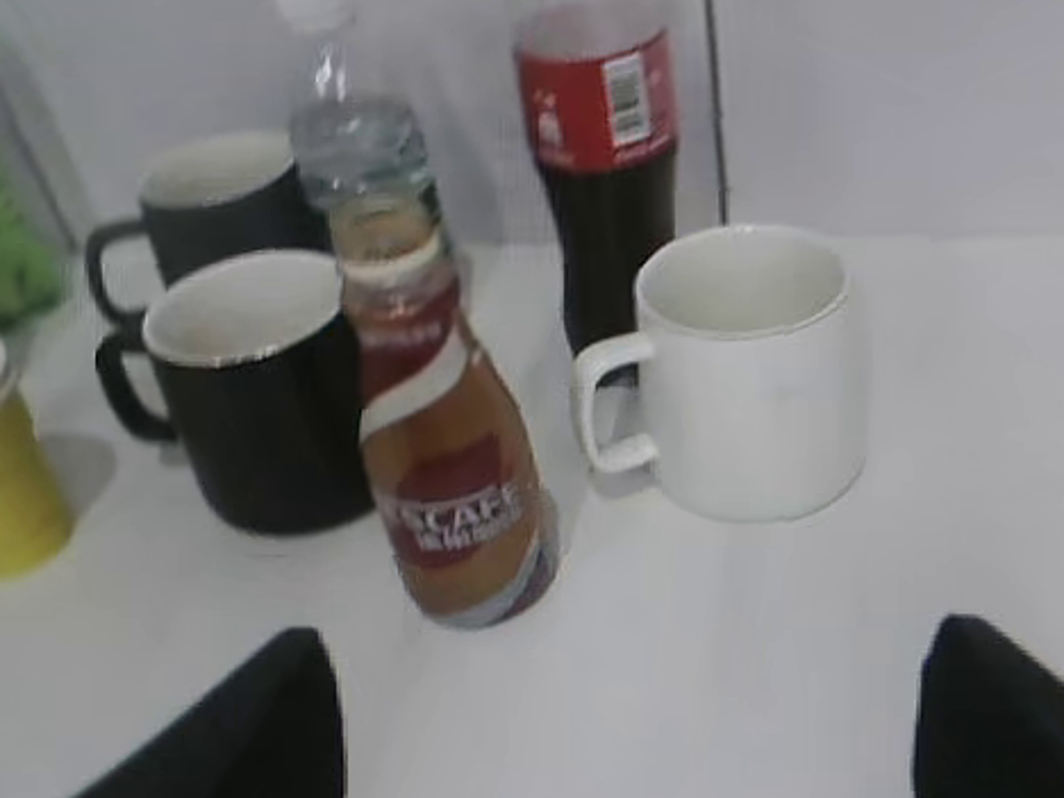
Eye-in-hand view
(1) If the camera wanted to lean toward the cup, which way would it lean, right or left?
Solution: right
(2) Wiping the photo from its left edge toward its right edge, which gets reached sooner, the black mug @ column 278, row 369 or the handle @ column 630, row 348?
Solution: the black mug
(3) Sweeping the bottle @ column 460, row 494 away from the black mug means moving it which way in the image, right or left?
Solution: right
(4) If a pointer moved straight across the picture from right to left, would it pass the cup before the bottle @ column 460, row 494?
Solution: yes
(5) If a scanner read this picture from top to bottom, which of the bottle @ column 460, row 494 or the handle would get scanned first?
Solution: the handle
